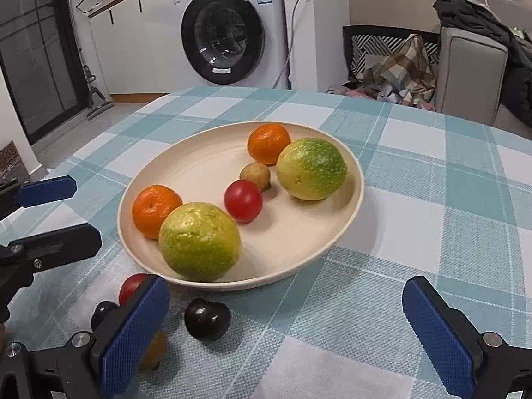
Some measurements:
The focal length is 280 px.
[request] check: width of the yellow-green fruit at pixel x=199, y=241 < 9 cm?
A) Yes
B) No
[reply] A
[request] Which of the washing machine and the cream plate is at the greater distance from the camera?
A) the cream plate
B) the washing machine
[reply] B
[request] Depth estimate for the yellow-green fruit at pixel x=199, y=241, please.
A) 14.4 cm
B) 23.0 cm
[reply] A
[request] What's the z-distance of the small brownish-yellow fruit at pixel x=256, y=172 from the camera?
A) 21.9 cm
B) 40.8 cm
[reply] A
